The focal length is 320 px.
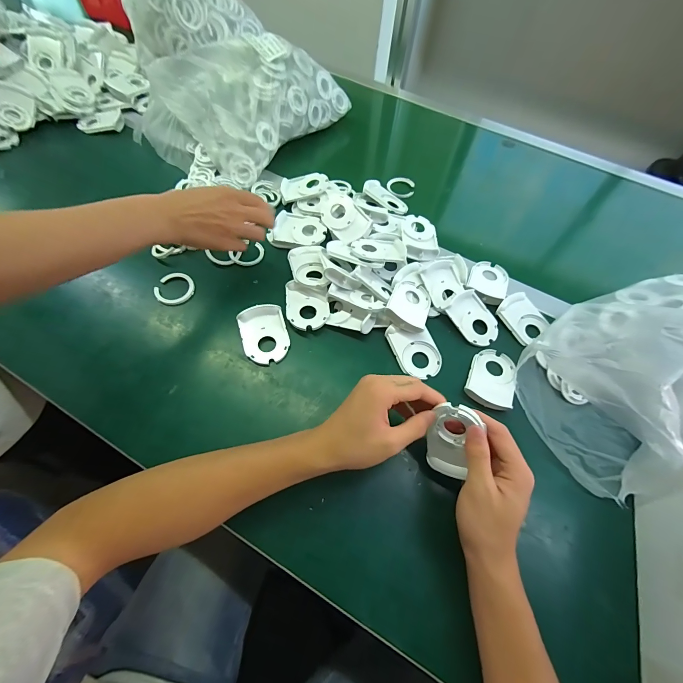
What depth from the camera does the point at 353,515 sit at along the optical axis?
0.33 m

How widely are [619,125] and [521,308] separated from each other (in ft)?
6.06

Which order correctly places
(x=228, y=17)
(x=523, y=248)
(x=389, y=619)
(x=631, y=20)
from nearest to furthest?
(x=389, y=619), (x=228, y=17), (x=631, y=20), (x=523, y=248)

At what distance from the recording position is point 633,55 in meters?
1.39

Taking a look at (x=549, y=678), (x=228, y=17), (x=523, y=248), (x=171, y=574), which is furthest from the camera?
(x=523, y=248)

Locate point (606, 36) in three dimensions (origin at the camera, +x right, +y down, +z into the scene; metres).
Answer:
(1.174, -1.345, 1.396)

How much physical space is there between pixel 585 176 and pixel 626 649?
2235 millimetres

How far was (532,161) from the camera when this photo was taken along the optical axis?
186.5cm

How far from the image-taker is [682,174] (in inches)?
49.01

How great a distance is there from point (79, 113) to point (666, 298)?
103.7 cm

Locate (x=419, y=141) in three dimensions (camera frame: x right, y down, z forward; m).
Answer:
(0.435, -1.112, 1.772)

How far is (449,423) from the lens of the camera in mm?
317

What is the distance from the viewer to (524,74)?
62.94 inches

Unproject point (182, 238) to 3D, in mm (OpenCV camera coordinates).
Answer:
(-182, -118, 368)

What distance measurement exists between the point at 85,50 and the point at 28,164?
0.991ft

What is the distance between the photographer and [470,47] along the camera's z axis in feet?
5.07

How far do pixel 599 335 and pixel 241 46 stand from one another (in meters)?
0.72

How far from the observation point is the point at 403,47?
28.99 inches

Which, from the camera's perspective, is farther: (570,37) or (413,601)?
(570,37)

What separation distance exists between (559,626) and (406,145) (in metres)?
2.04

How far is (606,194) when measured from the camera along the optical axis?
173.1cm

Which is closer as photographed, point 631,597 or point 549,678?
point 549,678

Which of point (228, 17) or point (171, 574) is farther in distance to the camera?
point (228, 17)
